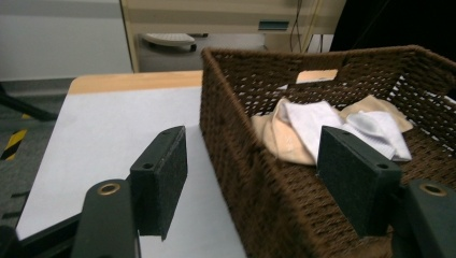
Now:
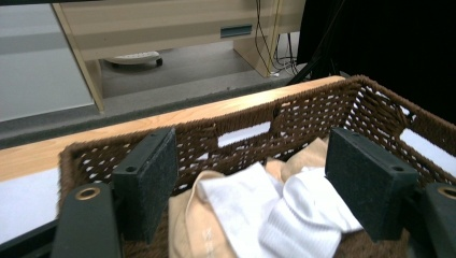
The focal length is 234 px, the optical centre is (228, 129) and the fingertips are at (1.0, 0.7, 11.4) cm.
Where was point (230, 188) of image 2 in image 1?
[305, 112]
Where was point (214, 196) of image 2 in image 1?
[293, 114]
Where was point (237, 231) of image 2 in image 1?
[311, 140]
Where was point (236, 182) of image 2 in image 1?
[309, 109]
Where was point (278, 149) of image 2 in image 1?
[337, 97]
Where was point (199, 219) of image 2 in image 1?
[281, 129]
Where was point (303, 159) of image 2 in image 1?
[357, 108]
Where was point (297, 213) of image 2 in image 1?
[362, 130]
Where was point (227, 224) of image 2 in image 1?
[303, 135]
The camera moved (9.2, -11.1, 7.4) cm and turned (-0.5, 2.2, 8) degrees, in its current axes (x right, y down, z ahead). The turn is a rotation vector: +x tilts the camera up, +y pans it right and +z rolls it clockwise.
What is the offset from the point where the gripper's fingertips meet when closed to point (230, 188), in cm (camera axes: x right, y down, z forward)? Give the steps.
In image 1: (305, 112)
Lens distortion: small
Without the rotation = (305, 112) rotated by (0.5, -2.2, -8) degrees = (292, 100)
Parallax in y = 100 - 188 = -88 px
Pixels from centre = 100 - 129 = -29 px
Depth = (focal length * move down - pixels from centre * move ahead) / parallax = (234 * (-11.1) - (-29) * 7.4) / (-88) = (-2597.4 - (-214.6)) / (-88) = -2382.8 / (-88) = 27.1 cm
Right of the camera = (x - centre x) * depth / focal length = (230 - 228) * 27.1 / 234 = 0.2 cm
Down from the camera = (y - centre y) * depth / focal length = (188 - 129) * 27.1 / 234 = 6.8 cm
Offset = (right, down, depth) - fingertips = (0.2, 6.8, 27.1) - (1.0, 0.7, 11.4) = (-0.8, 6.1, 15.7) cm
Between the fingers? no
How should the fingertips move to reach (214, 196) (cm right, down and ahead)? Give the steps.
In image 1: (293, 114)
Lens distortion: small
Without the rotation = (293, 114) rotated by (0.5, -2.2, -8) degrees = (281, 104)
Parallax in y = 104 - 196 = -92 px
Pixels from centre = 104 - 129 = -25 px
Depth = (focal length * move down - pixels from centre * move ahead) / parallax = (234 * (-11.1) - (-25) * 7.4) / (-92) = (-2597.4 - (-185)) / (-92) = -2412.4 / (-92) = 26.2 cm
Right of the camera = (x - centre x) * depth / focal length = (214 - 228) * 26.2 / 234 = -1.6 cm
Down from the camera = (y - centre y) * depth / focal length = (196 - 129) * 26.2 / 234 = 7.5 cm
Offset = (right, down, depth) - fingertips = (-1.6, 7.5, 26.2) - (1.0, 0.7, 11.4) = (-2.6, 6.8, 14.8) cm
Between the fingers? no
